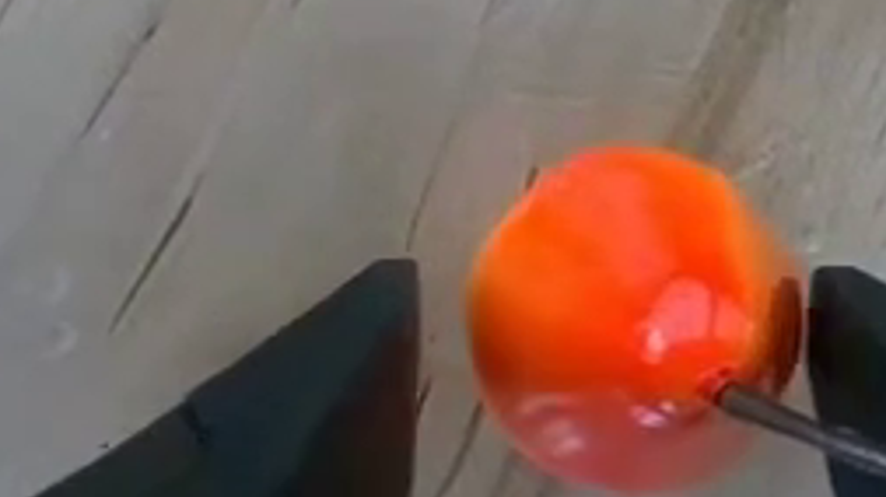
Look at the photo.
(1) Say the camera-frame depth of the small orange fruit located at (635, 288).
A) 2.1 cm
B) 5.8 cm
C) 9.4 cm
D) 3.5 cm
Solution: C
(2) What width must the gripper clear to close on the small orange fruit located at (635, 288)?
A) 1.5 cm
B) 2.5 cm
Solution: B
